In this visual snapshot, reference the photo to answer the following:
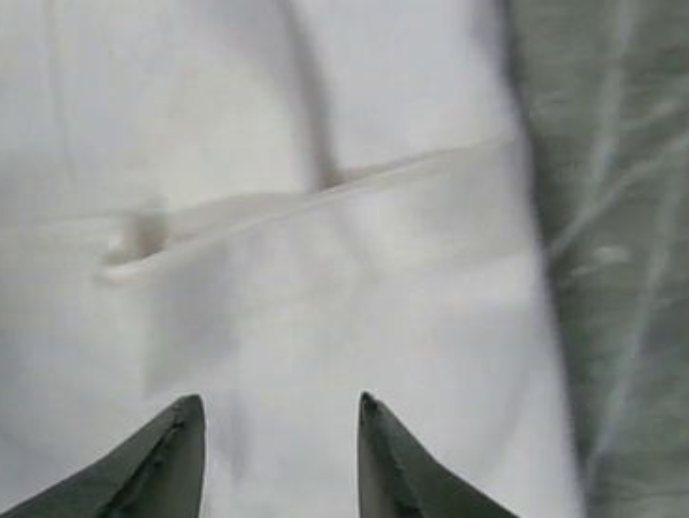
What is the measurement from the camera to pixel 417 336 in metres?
0.219

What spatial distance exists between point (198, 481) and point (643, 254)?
13.5cm

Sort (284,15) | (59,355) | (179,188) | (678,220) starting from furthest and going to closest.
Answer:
1. (59,355)
2. (179,188)
3. (284,15)
4. (678,220)

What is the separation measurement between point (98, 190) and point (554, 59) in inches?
6.49

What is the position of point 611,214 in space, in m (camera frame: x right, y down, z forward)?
(0.073, -0.012, 0.207)

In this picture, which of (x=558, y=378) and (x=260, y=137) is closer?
(x=558, y=378)

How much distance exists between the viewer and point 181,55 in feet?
0.806

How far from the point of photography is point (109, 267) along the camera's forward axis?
0.843 ft

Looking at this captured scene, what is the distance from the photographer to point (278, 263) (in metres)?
0.232

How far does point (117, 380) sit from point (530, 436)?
14.8 centimetres

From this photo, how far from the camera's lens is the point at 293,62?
0.234 metres

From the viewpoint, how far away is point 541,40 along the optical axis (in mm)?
208

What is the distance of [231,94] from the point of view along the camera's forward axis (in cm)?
23.9

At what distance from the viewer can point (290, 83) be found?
0.233 meters

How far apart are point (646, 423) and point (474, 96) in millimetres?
105

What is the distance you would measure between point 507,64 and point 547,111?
17 mm

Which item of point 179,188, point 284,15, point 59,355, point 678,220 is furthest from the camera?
point 59,355

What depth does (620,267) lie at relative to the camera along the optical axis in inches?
8.22

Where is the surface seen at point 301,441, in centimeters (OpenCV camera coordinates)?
(-1.4, 6.0, 23.8)

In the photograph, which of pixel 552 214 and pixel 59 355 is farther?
pixel 59 355

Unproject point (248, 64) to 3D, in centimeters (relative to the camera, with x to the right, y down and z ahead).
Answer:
(-3.0, -6.1, 23.6)

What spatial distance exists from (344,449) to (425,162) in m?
0.093

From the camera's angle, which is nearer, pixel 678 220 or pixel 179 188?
pixel 678 220
